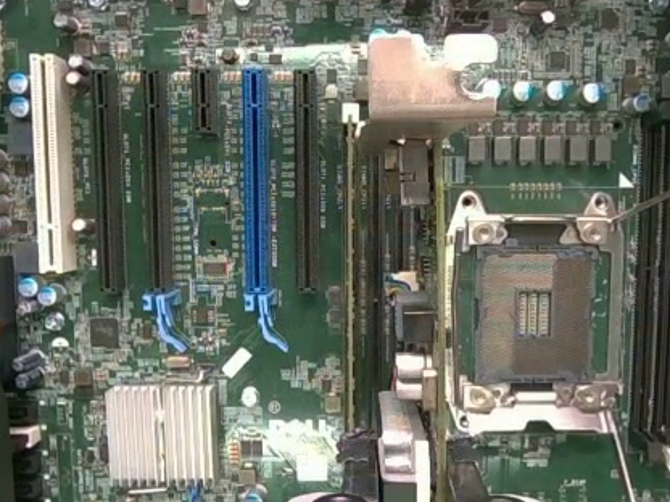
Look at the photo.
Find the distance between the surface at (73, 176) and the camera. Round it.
27 cm

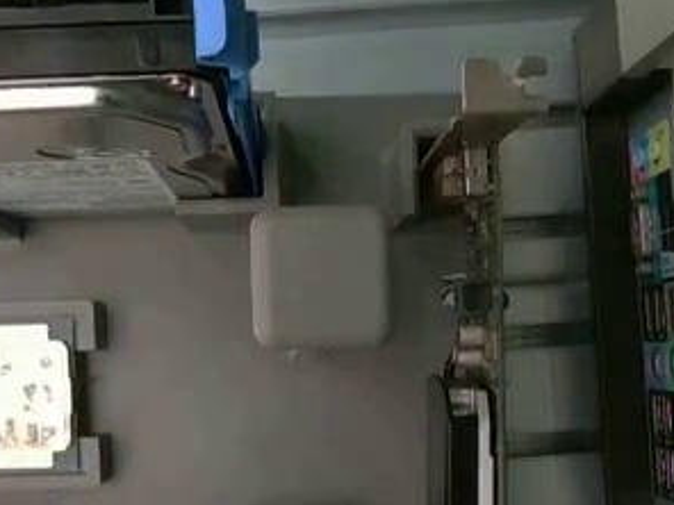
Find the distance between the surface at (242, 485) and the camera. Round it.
31 cm

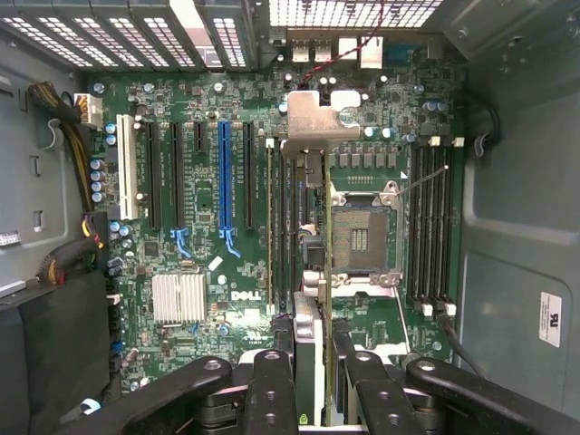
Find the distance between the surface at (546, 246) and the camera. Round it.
22 cm

